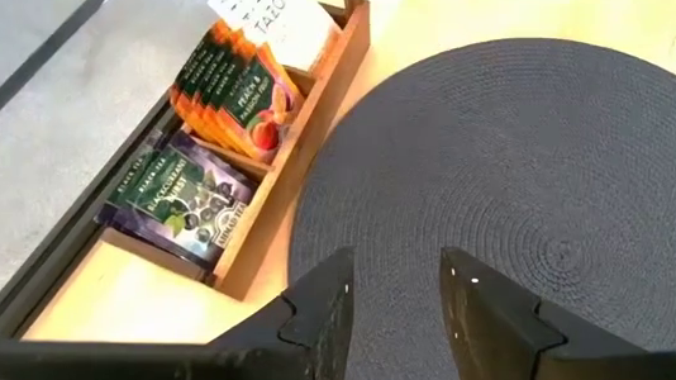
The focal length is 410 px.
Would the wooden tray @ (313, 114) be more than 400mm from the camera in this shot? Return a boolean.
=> false
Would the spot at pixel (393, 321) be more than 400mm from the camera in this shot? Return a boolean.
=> false
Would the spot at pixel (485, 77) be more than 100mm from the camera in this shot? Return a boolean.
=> true
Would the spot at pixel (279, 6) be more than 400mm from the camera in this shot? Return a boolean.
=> false
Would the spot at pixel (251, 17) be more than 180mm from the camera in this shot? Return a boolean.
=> true
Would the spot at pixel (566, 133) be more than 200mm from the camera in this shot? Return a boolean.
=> true
